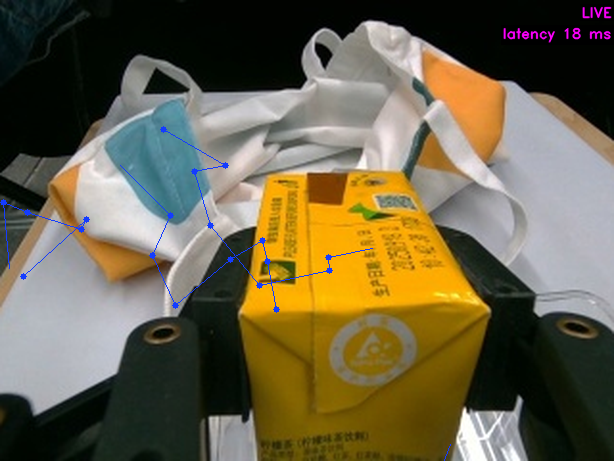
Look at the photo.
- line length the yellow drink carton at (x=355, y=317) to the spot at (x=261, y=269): 19 mm
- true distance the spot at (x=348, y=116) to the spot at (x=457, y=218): 132 mm
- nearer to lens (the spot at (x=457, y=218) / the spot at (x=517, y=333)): the spot at (x=517, y=333)
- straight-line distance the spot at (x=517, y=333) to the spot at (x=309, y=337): 35 mm
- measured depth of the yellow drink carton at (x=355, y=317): 65 mm
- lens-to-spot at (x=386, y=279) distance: 72 mm
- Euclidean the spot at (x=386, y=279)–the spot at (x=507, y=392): 31 mm
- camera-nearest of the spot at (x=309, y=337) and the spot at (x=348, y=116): the spot at (x=309, y=337)
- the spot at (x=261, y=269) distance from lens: 73 mm
